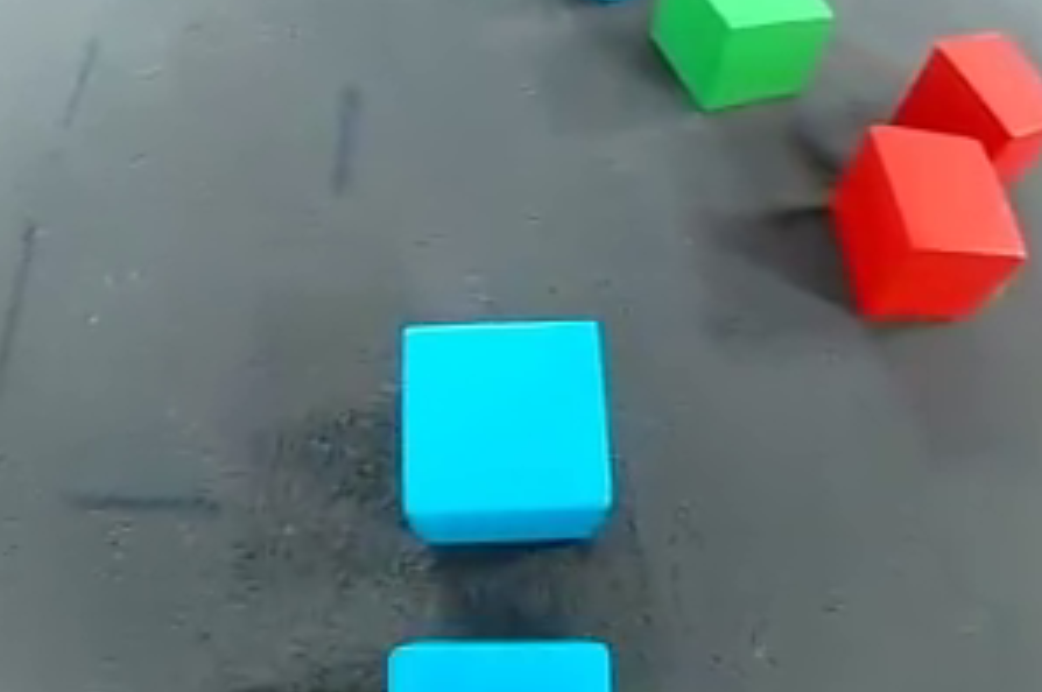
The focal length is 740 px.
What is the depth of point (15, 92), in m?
0.170
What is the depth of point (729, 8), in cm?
13.4
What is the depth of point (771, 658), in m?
0.126
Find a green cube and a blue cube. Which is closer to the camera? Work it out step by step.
Green cube: pixel (739, 22), depth ~ 13.2 cm
Blue cube: pixel (508, 449), depth ~ 10.7 cm
Compare the depths: 10.7 < 13.2
Answer: blue cube
